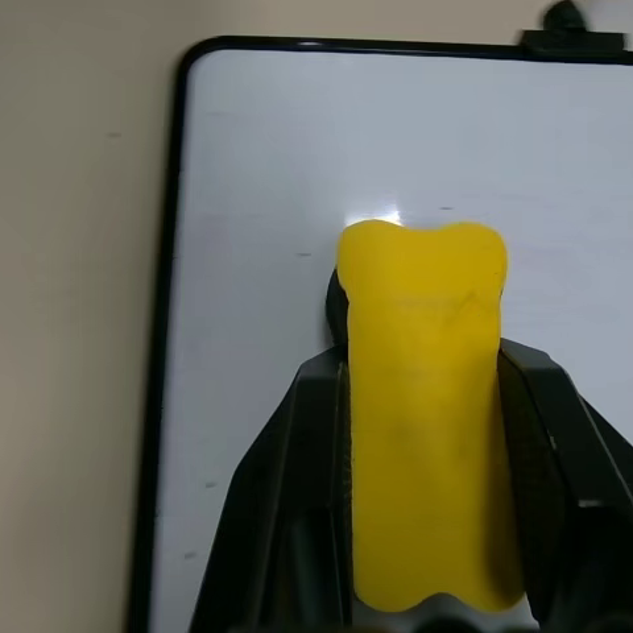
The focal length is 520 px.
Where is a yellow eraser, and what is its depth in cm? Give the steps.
Position in the image: (426, 384)
Edge pixels: (420, 230), (438, 594)
Apparent size = sqrt((438 - 420)^2 + (594 - 230)^2) = 364 px
Physical size ≈ 6.1 cm
Distance = focal length * physical size / apparent size = 520 * 6.1 / 364 = 8.7 cm
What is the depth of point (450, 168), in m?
0.12
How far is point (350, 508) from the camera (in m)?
0.07
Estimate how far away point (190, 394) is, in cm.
9.9
